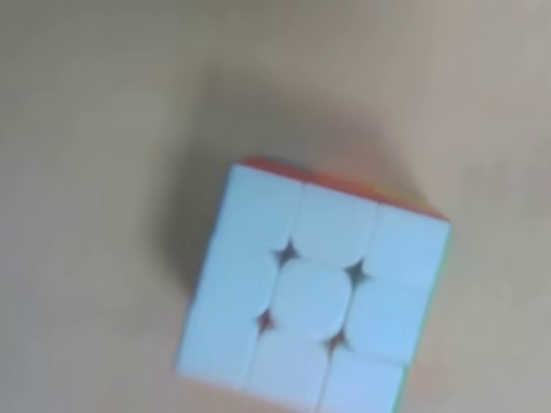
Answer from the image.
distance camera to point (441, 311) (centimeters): 26
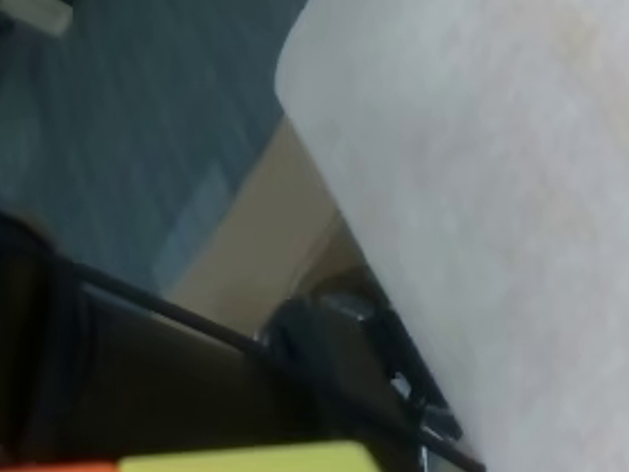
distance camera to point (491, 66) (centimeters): 48
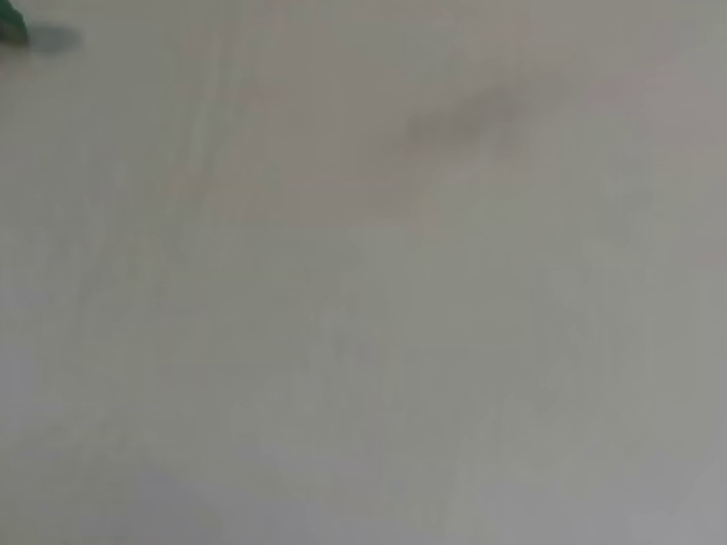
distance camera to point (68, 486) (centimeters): 39
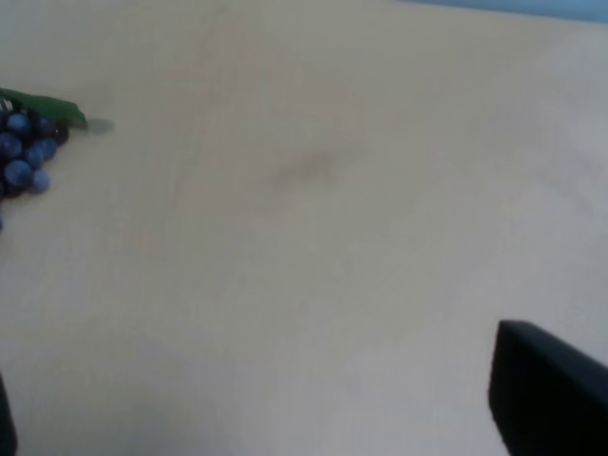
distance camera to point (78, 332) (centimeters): 38
